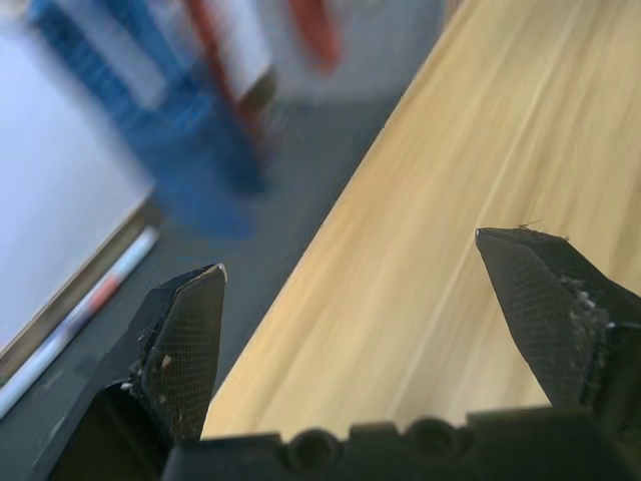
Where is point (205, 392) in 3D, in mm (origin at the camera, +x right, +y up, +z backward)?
(-25, -32, -84)

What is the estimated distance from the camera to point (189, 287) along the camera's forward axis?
0.081m

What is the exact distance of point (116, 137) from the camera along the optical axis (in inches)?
34.01

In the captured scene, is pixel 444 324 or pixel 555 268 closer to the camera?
pixel 555 268

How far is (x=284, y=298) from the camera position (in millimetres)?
274

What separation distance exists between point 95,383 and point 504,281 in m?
0.086

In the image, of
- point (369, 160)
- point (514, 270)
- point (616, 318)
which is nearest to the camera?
point (616, 318)

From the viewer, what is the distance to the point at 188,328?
7.7cm

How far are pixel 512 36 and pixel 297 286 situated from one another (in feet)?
1.132

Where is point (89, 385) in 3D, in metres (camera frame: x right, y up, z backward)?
(-0.037, -0.022, -0.061)

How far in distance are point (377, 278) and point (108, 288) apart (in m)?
0.930

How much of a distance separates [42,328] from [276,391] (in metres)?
0.970

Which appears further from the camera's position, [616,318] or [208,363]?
[208,363]

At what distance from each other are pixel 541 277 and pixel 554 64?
385 millimetres

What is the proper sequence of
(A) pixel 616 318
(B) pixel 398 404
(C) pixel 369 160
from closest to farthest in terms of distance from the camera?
(A) pixel 616 318 < (B) pixel 398 404 < (C) pixel 369 160

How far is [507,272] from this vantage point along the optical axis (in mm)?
90

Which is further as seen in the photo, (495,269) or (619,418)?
(495,269)

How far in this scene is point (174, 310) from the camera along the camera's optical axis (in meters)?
0.073

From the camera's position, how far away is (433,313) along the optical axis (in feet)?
0.829

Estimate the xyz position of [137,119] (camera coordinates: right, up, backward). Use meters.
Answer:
(-0.419, 0.285, -0.875)

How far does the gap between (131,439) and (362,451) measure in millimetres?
38

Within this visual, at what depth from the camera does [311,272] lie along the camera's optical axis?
0.926ft

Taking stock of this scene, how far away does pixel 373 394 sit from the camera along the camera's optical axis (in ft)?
0.761
